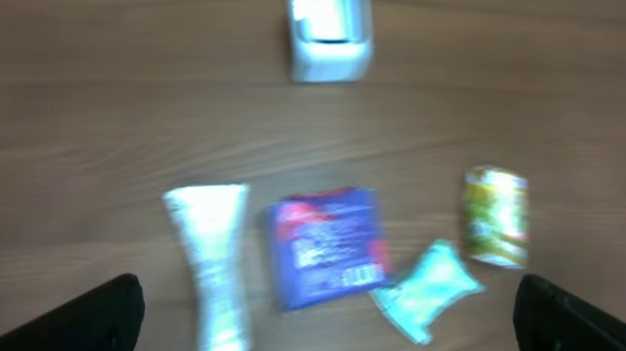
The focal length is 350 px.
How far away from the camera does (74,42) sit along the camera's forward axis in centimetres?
46.6

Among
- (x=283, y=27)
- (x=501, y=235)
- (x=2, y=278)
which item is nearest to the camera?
(x=2, y=278)

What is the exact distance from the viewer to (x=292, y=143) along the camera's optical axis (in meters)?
0.489

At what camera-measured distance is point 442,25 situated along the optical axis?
1.999 feet

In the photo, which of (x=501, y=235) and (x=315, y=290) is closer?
(x=315, y=290)

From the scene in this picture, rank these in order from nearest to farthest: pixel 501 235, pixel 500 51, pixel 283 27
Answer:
pixel 501 235 < pixel 283 27 < pixel 500 51

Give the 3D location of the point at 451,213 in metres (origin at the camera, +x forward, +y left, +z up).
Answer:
(0.510, -0.201, -0.055)

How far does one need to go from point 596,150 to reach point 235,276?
2.091 feet

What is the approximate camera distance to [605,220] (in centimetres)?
56.4

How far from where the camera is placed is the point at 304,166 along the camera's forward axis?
0.484 m

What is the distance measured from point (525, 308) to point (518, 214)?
0.475 metres

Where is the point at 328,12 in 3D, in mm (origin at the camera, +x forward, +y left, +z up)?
(468, -20, 218)

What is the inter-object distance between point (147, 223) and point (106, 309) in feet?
1.227

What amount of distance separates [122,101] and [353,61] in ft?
1.014

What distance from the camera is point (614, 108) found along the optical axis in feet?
2.101

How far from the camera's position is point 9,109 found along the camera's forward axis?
42.7cm

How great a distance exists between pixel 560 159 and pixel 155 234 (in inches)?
24.83

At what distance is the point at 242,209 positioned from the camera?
451 mm

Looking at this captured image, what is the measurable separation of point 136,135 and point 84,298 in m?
0.415

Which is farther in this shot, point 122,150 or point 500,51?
point 500,51

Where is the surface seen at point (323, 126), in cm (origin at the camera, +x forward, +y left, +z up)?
(50.7, -1.6, 7.0)

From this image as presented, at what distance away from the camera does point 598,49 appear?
0.676 meters

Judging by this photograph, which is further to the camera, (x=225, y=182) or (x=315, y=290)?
(x=225, y=182)
